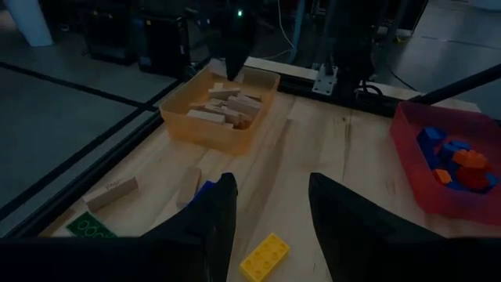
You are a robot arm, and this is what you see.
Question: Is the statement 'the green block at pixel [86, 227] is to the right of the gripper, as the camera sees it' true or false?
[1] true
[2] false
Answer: 2

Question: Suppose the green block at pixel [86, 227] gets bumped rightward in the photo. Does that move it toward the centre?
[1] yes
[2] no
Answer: 1

